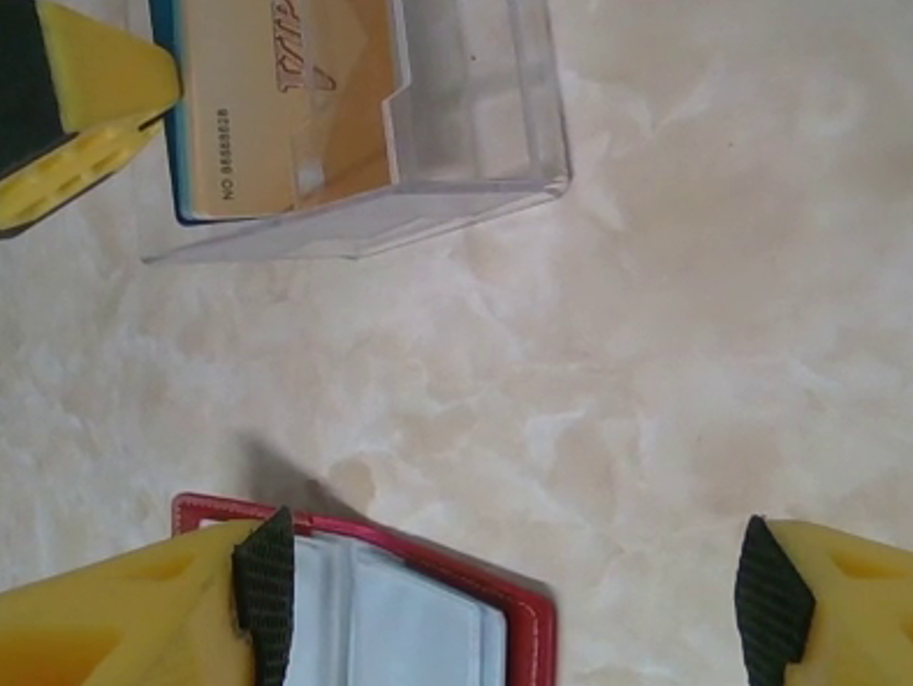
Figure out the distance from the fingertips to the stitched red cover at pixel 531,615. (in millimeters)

164

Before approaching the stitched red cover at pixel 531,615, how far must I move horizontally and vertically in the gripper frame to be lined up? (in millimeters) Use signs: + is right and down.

6, 128

